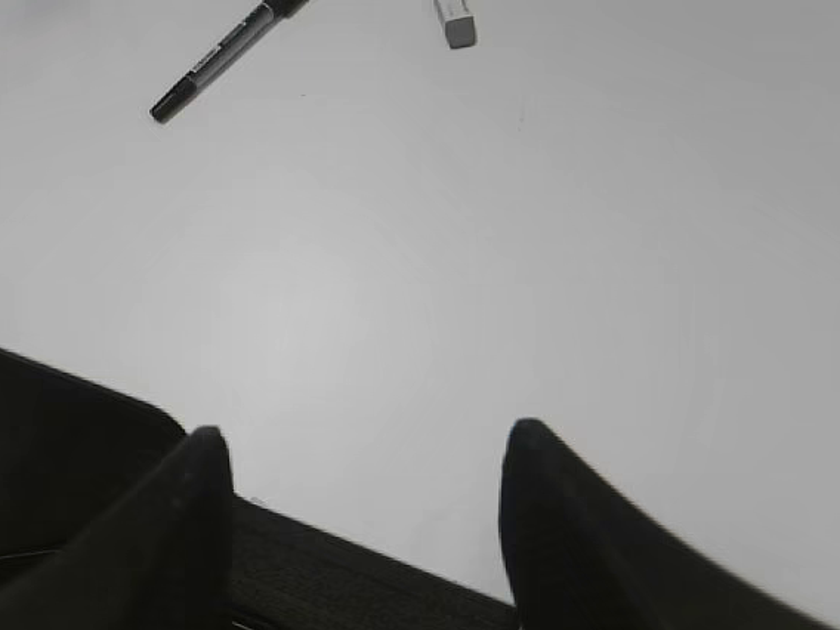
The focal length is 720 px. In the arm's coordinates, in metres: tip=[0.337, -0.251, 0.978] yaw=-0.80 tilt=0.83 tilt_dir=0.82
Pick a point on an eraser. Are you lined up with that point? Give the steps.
Eraser: pixel (457, 25)
Spot straight below the gripper: (384, 573)
Gap right in the image ~ 0.046 m
Gap up in the image ~ 0.284 m
Image right, in the arm's axes = (cos(yaw), sin(yaw)) = (cos(-0.80), sin(-0.80)) = (0.697, -0.717)
Image up, in the arm's axes = (-sin(yaw), cos(yaw)) = (0.717, 0.697)
Move = gap right * image right + gap up * image up = 0.046 * (0.697, -0.717) + 0.284 * (0.717, 0.697) = (0.236, 0.165) m
Goal = tip + move = (0.337, -0.251) + (0.236, 0.165) = (0.573, -0.086) m
Distance to move = sqrt(0.236**2 + 0.165**2) = 0.288 m
Lined up (within 0.02 m)? 0.288 >= 0.02, so no
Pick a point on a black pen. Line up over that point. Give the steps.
Black pen: pixel (169, 104)
Spot straight below the gripper: (384, 573)
Gap right in the image ~ -0.109 m
Gap up in the image ~ 0.235 m
Image right, in the arm's axes = (cos(yaw), sin(yaw)) = (cos(-0.80), sin(-0.80)) = (0.697, -0.717)
Image up, in the arm's axes = (-sin(yaw), cos(yaw)) = (0.717, 0.697)
Move = gap right * image right + gap up * image up = -0.109 * (0.697, -0.717) + 0.235 * (0.717, 0.697) = (0.093, 0.242) m
Goal = tip + move = (0.337, -0.251) + (0.093, 0.242) = (0.430, -0.009) m
Distance to move = sqrt(0.093**2 + 0.242**2) = 0.259 m
Lined up before moving (within 0.02 m)? 0.259 >= 0.02, so no
